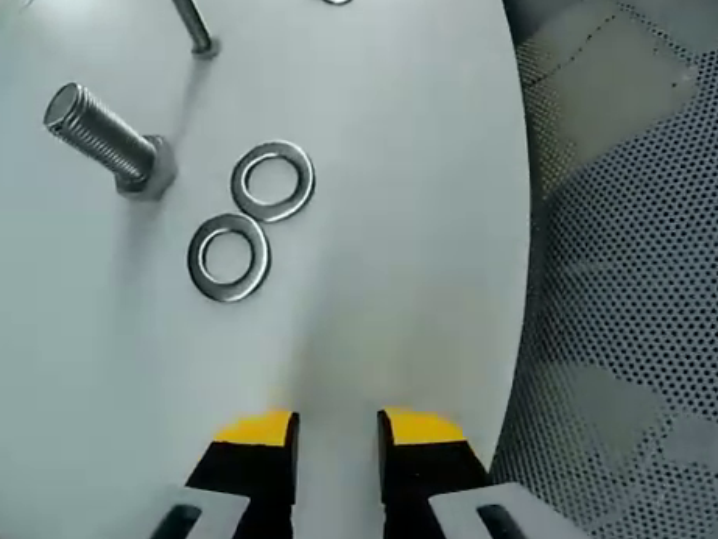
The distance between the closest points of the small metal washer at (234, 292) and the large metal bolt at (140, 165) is 2.6 cm.
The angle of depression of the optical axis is 83°.
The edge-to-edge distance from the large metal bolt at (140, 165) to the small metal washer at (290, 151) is 2.8 cm.
